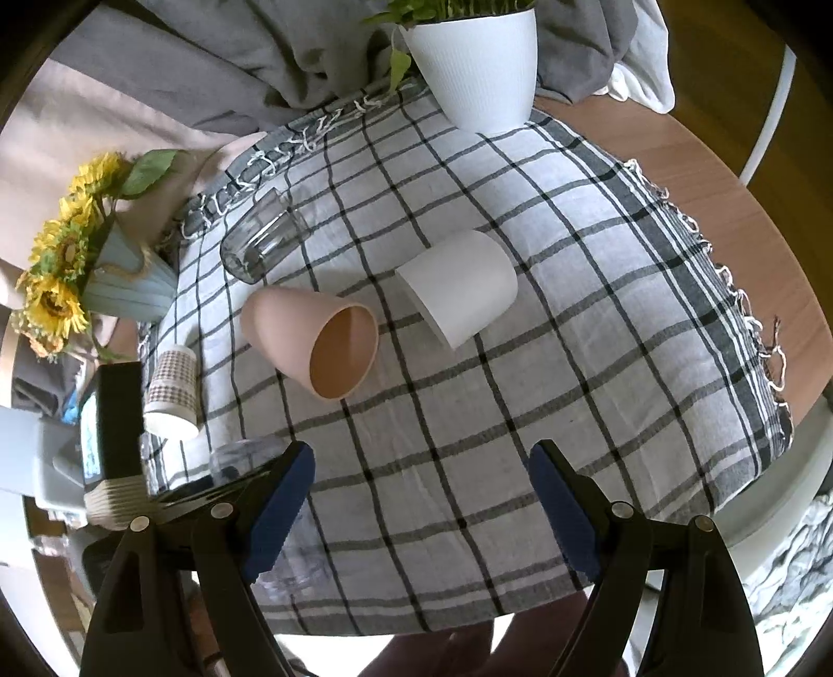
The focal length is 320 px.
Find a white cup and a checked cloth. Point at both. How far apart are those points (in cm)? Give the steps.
White cup: at (461, 283), depth ~ 18.9 cm
Checked cloth: at (629, 353), depth ~ 20.2 cm
Offset across the image ~ 13.7 cm
Depth offset = 20.2 - 18.9 = 1.3 cm
Distance = sqrt(offset across the image**2 + depth offset**2) = sqrt(13.7**2 + 1.3**2) = 13.8 cm
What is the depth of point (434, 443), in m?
0.227
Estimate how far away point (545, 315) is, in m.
0.229
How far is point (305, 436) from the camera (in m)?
0.258
